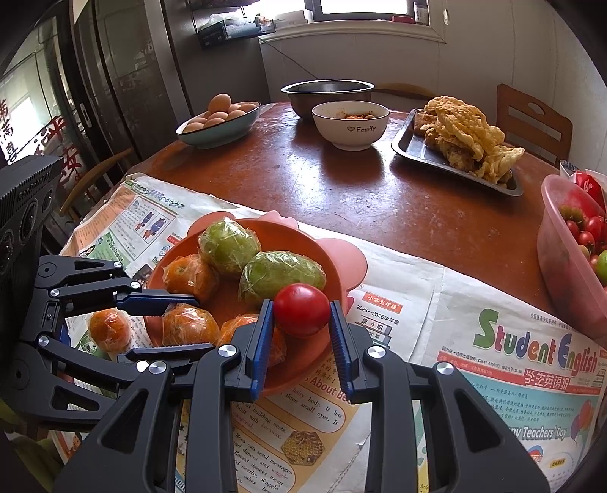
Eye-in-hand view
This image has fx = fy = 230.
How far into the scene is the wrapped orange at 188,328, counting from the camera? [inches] about 4.8 inches
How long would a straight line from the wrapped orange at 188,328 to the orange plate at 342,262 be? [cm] about 10.8 centimeters
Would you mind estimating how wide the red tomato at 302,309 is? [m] about 0.029 meters
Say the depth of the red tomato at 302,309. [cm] about 10.9 centimeters
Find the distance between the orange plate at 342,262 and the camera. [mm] about 157 millimeters
